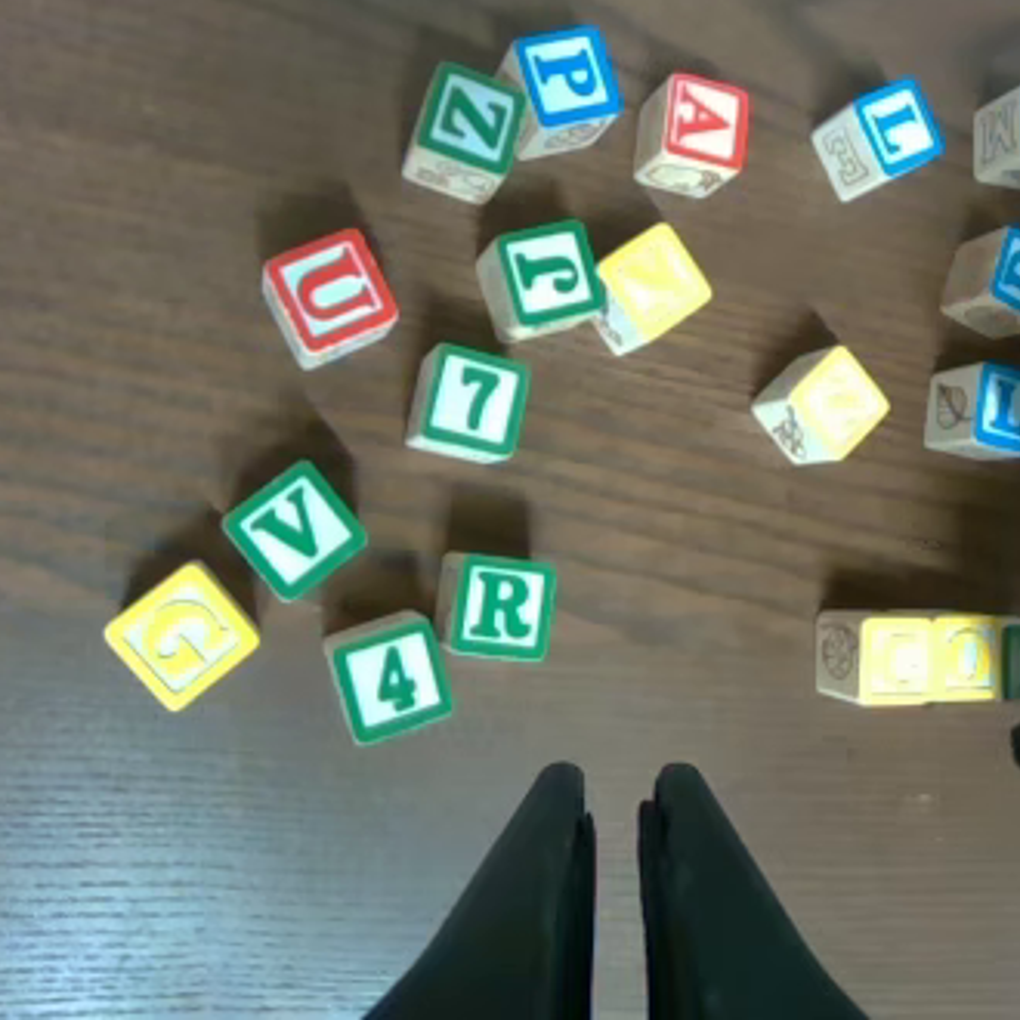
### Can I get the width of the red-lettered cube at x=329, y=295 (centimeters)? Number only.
3.3

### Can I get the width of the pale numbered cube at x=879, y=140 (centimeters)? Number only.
4.3

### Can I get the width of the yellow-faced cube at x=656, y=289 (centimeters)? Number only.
3.7

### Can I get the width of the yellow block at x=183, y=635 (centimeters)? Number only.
3.0

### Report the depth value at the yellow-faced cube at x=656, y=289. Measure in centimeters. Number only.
33.0

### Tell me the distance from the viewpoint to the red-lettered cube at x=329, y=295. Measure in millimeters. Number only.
295

